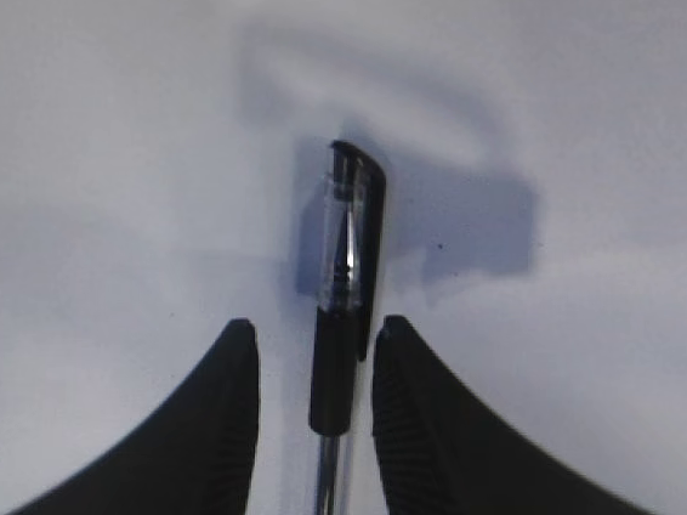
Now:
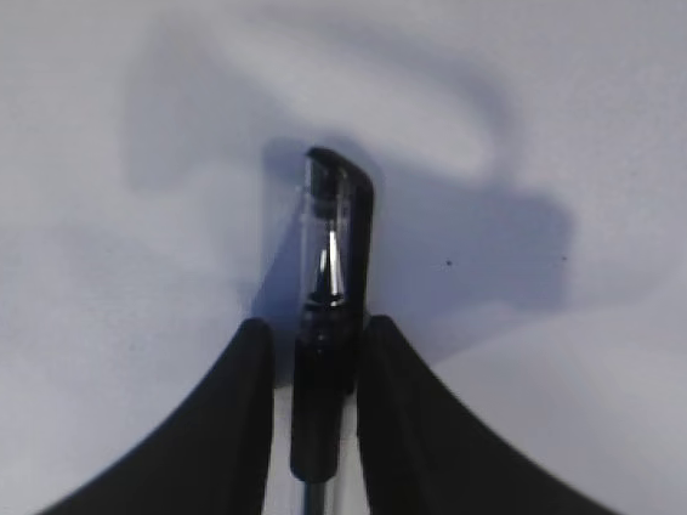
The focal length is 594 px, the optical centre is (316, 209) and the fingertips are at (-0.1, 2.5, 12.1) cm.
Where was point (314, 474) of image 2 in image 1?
[329, 428]
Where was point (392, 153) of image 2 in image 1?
[400, 146]
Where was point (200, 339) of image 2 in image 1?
[230, 307]
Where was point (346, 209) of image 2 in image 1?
[362, 193]
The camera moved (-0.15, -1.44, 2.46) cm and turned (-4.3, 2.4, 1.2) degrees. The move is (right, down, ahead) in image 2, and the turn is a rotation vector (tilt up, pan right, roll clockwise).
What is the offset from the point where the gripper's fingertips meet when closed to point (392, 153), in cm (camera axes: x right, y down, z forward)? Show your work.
Match in image 1: (400, 146)
Lens distortion: small
Corrected for the turn = (400, 146) rotated by (4.3, -2.4, -1.2) degrees = (374, 99)
Disparity in y = 99 - 153 = -54 px
Pixels from centre = 99 - 209 = -110 px
Depth = (focal length * move down - pixels from centre * move ahead) / disparity = (594 * (-1.44) - (-110) * 2.46) / (-54) = (-855.36 - (-270.6)) / (-54) = -584.76 / (-54) = 10.8 cm
Right of the camera = (x - centre x) * depth / focal length = (392 - 316) * 10.8 / 594 = 1.4 cm
Down from the camera = (y - centre y) * depth / focal length = (153 - 209) * 10.8 / 594 = -1.0 cm
From the fingertips = (right, down, depth) - fingertips = (1.4, -1.0, 10.8) - (-0.1, 2.5, 12.1) = (1.5, -3.5, -1.3) cm
Between the fingers? no
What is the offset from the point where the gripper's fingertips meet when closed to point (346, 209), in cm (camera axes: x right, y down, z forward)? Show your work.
Match in image 1: (362, 193)
Lens distortion: small
Corrected for the turn = (362, 193) rotated by (4.3, -2.4, -1.2) degrees = (336, 148)
Disparity in y = 148 - 209 = -61 px
Pixels from centre = 148 - 209 = -61 px
Depth = (focal length * move down - pixels from centre * move ahead) / disparity = (594 * (-1.44) - (-61) * 2.46) / (-61) = (-855.36 - (-150.06)) / (-61) = -705.3 / (-61) = 11.6 cm
Right of the camera = (x - centre x) * depth / focal length = (346 - 316) * 11.6 / 594 = 0.6 cm
Down from the camera = (y - centre y) * depth / focal length = (209 - 209) * 11.6 / 594 = 0.0 cm
From the fingertips = (right, down, depth) - fingertips = (0.6, 0.0, 11.6) - (-0.1, 2.5, 12.1) = (0.7, -2.5, -0.5) cm
Between the fingers? no
